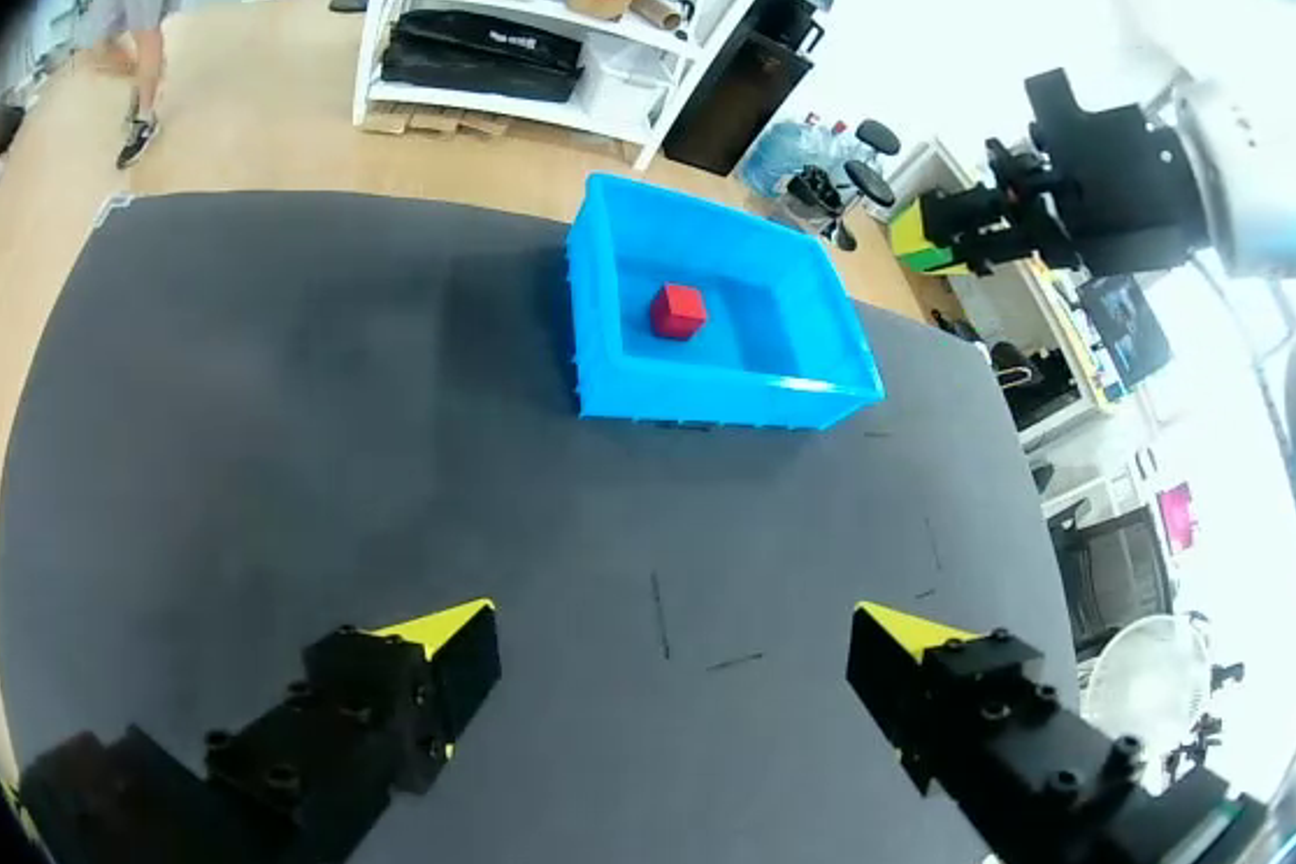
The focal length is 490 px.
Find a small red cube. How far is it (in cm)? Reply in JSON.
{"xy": [679, 310], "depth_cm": 33.9}
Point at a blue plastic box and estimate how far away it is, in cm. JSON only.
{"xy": [776, 361], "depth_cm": 41.4}
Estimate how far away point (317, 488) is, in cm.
20.9
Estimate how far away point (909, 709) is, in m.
0.078
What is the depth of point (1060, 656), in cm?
48.7
